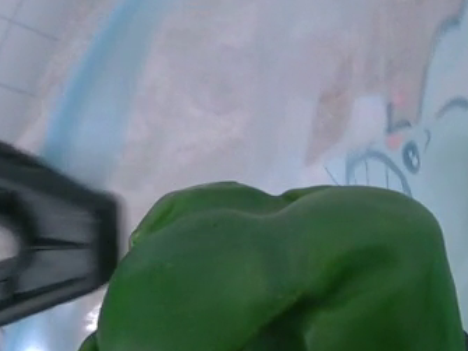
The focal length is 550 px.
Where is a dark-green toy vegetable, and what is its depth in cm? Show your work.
Position in the image: (280, 336)
Endpoints: (98, 329), (461, 329)
Size in the image = 461 - 98 = 363 px
Real size ~ 4.6 cm
Depth = focal length * real size / size in the image = 550 * 4.6 / 363 = 7.0 cm
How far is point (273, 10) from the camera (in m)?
0.40
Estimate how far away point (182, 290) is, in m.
0.07
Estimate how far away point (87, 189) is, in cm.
8.9
